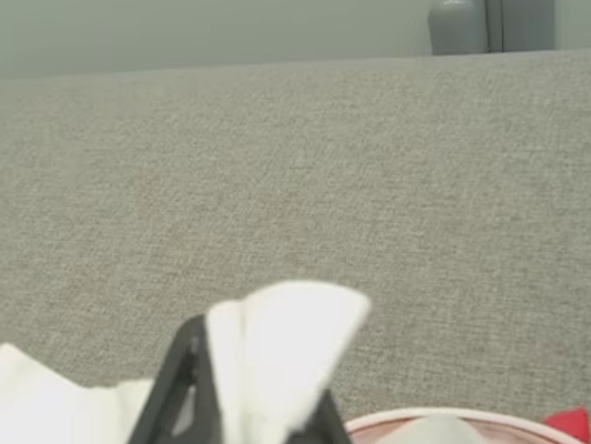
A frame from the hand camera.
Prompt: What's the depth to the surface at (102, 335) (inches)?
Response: 10.5in.

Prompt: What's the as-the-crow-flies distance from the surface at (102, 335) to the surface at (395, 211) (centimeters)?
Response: 11.5cm.

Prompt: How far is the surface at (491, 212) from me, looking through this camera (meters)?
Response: 0.265m.

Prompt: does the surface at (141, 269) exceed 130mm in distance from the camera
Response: Yes.

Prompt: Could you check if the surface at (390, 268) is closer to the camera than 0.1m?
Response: No.

